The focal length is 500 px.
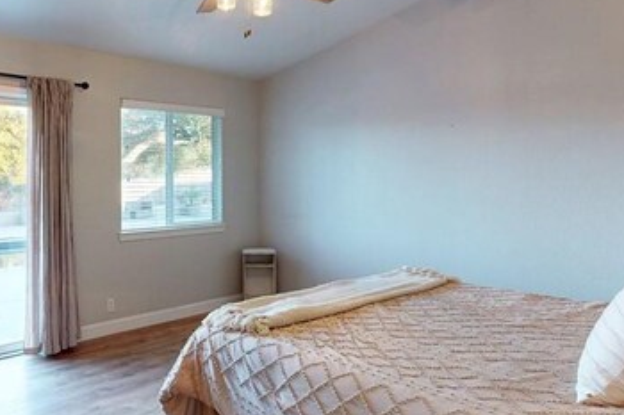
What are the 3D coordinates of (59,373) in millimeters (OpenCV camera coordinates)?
(-1791, 1182, 3331)

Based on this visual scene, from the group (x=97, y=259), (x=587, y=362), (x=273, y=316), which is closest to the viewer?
(x=587, y=362)

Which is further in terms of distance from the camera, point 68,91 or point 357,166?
point 357,166

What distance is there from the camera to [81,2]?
123 inches

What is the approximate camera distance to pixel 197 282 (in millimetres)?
5010

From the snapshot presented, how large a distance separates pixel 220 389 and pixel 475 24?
11.1ft

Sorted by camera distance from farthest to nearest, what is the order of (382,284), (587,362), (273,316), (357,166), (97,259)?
(357,166) > (97,259) > (382,284) > (273,316) > (587,362)

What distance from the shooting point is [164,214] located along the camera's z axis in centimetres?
476

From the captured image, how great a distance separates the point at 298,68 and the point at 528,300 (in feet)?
10.3

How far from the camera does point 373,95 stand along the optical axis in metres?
4.72

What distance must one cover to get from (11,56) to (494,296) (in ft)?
12.1

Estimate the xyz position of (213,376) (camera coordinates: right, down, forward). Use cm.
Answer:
(-46, 77, 228)

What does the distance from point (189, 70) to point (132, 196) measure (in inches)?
54.8

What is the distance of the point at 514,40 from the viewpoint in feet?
13.3

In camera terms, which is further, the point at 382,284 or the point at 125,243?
the point at 125,243

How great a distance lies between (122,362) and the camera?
361cm

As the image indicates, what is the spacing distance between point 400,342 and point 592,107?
248 cm

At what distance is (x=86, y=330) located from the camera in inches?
158

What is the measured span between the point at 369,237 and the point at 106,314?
2484 mm

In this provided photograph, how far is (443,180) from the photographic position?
174 inches

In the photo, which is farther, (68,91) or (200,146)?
(200,146)

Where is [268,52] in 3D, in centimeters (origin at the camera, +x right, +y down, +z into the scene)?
(-44, -149, 475)

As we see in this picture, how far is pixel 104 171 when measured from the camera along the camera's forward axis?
4105 mm
